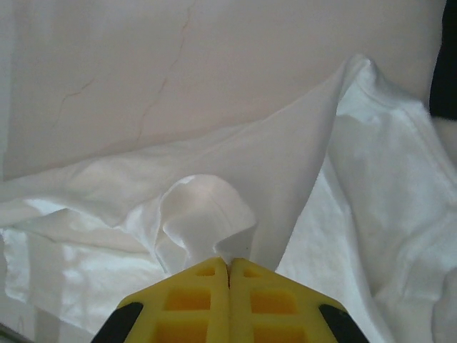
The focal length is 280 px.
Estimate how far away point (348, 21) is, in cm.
19.8
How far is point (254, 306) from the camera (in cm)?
7.2
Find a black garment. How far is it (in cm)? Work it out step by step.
Location: (443, 93)
Endpoints: (443, 16), (443, 117)
Size in pixels = 117 - 16 = 101 px
True size: about 5.8 cm
Depth = focal length * true size / size in pixels = 280 * 5.8 / 101 = 16.1 cm
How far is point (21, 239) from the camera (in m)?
0.49
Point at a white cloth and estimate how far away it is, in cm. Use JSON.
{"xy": [373, 241], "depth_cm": 20.2}
